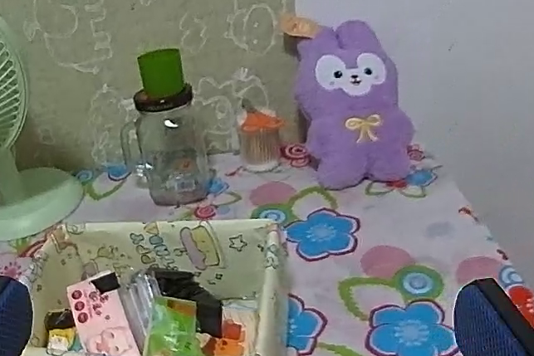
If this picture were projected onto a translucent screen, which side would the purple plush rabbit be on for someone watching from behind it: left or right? left
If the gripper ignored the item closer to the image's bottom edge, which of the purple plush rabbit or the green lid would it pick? the green lid
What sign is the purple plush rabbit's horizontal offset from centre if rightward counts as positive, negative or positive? positive
